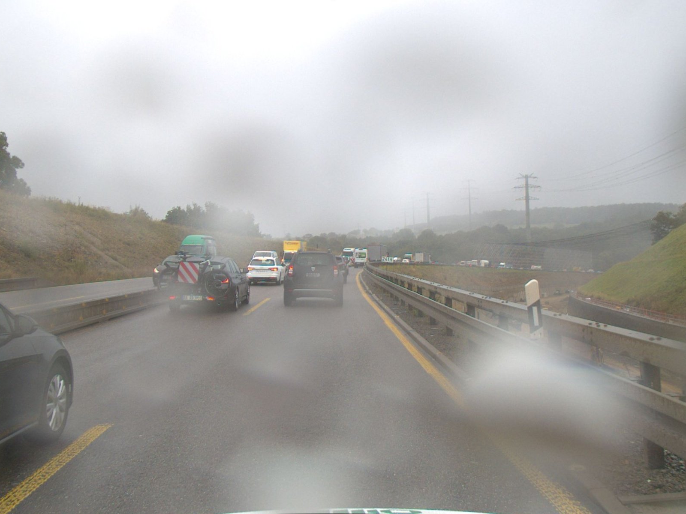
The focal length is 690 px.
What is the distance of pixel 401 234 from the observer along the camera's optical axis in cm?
3158

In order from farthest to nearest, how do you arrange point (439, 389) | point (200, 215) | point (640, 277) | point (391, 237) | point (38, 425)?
point (391, 237), point (200, 215), point (439, 389), point (640, 277), point (38, 425)

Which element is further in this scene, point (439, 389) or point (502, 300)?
point (439, 389)

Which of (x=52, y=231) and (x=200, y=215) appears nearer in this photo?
(x=200, y=215)

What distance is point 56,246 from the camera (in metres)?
53.0

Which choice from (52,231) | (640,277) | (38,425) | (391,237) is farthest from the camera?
(52,231)

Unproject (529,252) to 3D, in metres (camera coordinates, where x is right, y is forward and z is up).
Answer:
(1.81, 6.76, 0.04)

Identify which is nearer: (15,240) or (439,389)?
(439,389)

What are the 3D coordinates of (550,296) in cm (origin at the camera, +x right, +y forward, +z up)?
(200, 671, -37)

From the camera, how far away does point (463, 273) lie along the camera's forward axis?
6.90 metres

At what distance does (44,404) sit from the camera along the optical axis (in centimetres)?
521

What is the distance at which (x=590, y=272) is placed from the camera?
663 cm

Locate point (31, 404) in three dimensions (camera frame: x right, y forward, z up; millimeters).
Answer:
(-2324, 5123, -1050)

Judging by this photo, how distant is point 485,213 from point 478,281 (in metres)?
0.65

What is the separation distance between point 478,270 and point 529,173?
40.3 inches

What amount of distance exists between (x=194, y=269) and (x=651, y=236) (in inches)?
480

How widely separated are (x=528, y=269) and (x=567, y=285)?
1.28 feet

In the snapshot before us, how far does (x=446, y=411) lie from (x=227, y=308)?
11.3 meters

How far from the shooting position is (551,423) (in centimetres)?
652

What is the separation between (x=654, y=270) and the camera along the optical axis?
6.43 m

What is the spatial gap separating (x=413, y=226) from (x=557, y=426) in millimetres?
25393

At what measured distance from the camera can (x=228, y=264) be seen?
56.2 ft

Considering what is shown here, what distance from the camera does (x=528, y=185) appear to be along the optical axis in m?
6.79
